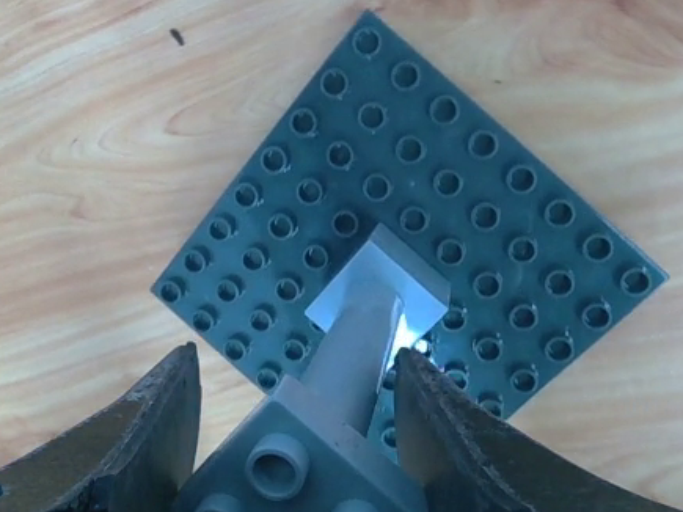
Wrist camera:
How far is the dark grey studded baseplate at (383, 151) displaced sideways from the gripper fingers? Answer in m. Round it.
0.03 m to the right.

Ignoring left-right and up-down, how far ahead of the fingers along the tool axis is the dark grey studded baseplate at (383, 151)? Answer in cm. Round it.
Roughly 10 cm.

